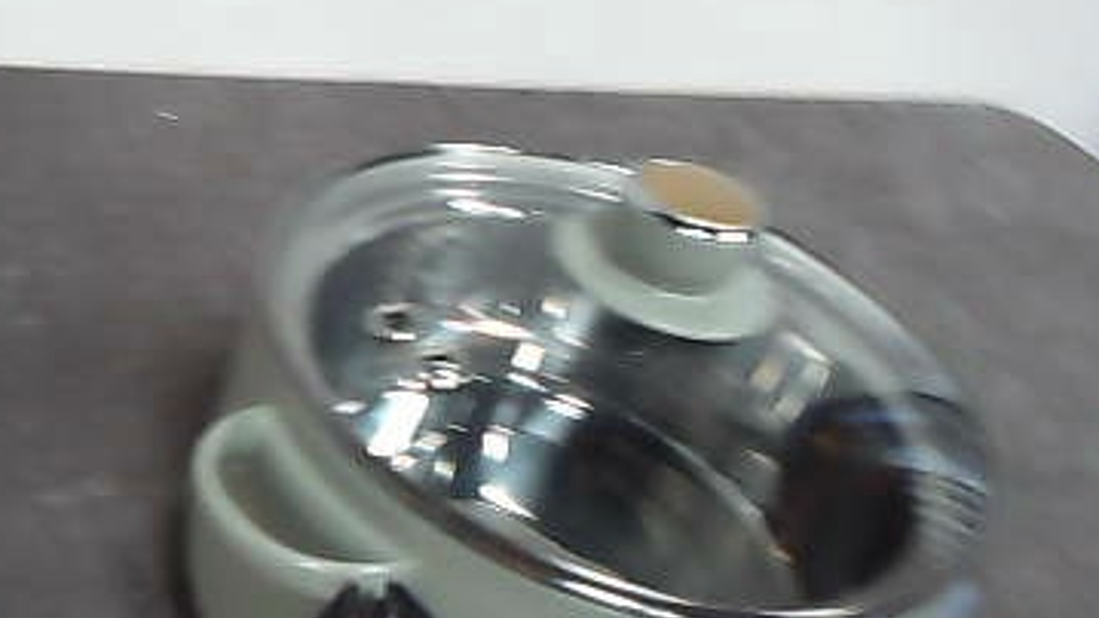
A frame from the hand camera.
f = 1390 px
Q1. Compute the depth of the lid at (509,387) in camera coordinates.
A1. Roughly 538 millimeters

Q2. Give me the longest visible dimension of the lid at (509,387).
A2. Roughly 231 millimeters

